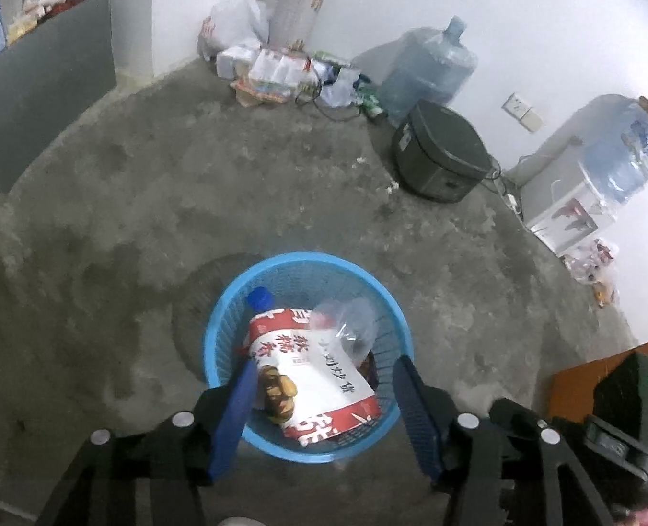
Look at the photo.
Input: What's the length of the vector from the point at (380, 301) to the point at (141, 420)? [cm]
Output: About 43.9 cm.
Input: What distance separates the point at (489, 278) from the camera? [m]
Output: That's 0.770 m.
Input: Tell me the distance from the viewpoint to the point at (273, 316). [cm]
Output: About 35.4 cm from the camera.
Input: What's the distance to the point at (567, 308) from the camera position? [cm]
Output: Roughly 87.9 cm from the viewpoint.
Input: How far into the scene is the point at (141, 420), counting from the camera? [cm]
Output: About 37.9 cm.
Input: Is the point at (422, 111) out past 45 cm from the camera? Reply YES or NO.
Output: YES
